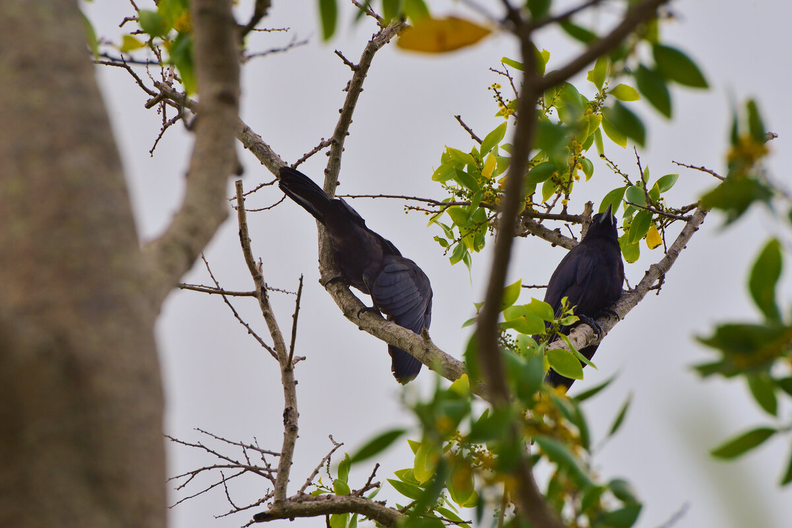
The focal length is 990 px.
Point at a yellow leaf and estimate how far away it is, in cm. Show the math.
Position in the image: (441, 35)
Opposite edges: (398, 39), (490, 30)
Apparent size = sqrt((490 - 398)^2 + (39 - 30)^2) = 92 px
True size ≈ 7.5 cm
Distance from the camera = focal length * true size / apparent size = 990 * 7.5 / 92 = 80.7 cm
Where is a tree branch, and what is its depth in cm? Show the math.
Position in the image: (280, 353)
Opposite edges: (240, 179), (285, 498)
Apparent size = sqrt((285 - 240)^2 + (498 - 179)^2) = 322 px
True size ≈ 40.1 cm
Distance from the camera = focal length * true size / apparent size = 990 * 40.1 / 322 = 123.3 cm
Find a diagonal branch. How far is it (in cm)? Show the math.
Position in the image: (638, 291)
Opposite edges: (548, 348), (706, 212)
Apparent size = sqrt((706 - 548)^2 + (348 - 212)^2) = 208 px
True size ≈ 33.3 cm
Distance from the camera = focal length * true size / apparent size = 990 * 33.3 / 208 = 158.5 cm
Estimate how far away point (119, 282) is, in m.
0.77
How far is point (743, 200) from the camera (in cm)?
77.7
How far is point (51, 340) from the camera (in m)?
0.75
